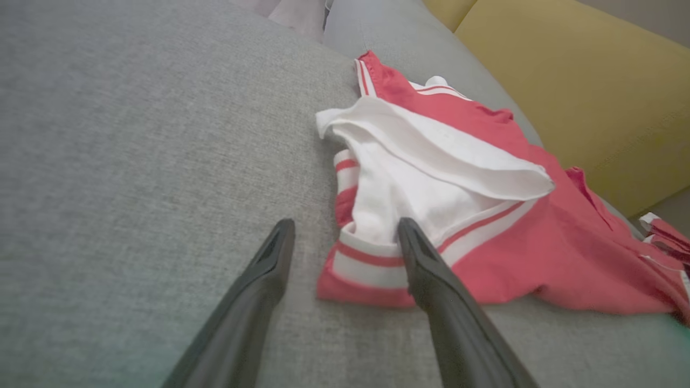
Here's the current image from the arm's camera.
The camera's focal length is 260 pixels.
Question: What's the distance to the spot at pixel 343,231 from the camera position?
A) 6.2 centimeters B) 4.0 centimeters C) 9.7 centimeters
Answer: C

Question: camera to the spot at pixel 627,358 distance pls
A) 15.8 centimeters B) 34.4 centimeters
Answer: A

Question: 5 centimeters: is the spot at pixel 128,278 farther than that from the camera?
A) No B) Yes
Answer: B

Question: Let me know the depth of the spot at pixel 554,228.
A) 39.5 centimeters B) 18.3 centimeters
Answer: B

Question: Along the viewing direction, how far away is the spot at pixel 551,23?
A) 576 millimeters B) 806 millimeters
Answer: B

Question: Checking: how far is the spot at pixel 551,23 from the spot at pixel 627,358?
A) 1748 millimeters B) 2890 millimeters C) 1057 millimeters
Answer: C

